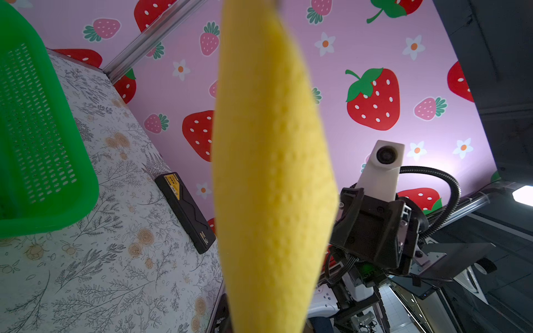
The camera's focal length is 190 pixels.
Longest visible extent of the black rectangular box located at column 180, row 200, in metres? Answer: about 0.243 m
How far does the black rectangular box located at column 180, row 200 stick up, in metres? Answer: about 0.027 m
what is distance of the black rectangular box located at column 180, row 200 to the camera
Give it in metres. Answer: about 0.553 m
